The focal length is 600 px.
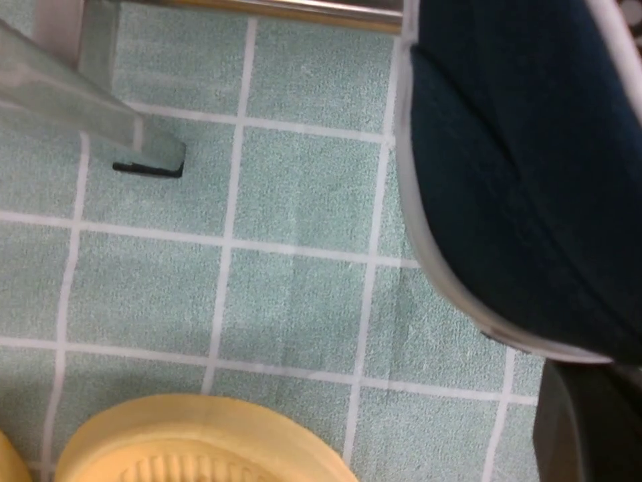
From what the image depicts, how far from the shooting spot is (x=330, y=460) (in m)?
0.180

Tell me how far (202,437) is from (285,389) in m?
0.035

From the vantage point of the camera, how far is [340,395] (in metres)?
0.197

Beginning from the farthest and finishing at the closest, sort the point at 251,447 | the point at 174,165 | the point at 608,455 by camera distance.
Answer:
the point at 174,165 > the point at 251,447 > the point at 608,455

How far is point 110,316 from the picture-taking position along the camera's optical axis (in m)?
0.199

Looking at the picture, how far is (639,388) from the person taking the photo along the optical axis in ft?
0.320

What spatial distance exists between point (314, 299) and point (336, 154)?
0.159ft

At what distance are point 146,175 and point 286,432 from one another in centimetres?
9.3

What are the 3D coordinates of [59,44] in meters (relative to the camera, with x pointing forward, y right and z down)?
(0.123, -0.052, -0.039)

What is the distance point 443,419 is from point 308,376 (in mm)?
47

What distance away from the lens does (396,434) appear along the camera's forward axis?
0.197 metres

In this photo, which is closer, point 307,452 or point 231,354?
point 307,452

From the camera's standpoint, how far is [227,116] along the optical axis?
199 millimetres

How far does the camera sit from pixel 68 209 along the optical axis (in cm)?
20.0

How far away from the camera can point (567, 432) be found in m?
0.094

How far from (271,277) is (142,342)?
0.153 ft

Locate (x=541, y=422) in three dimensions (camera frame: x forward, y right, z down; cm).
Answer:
(11.1, 4.1, 3.4)

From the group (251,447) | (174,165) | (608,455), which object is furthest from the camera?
(174,165)

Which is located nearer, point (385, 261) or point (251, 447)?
point (251, 447)

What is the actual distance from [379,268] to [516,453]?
76mm

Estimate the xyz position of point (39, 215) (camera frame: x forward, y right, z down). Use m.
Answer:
(0.200, -0.091, -0.008)

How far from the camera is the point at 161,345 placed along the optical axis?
0.199 meters

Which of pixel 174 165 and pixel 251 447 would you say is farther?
pixel 174 165
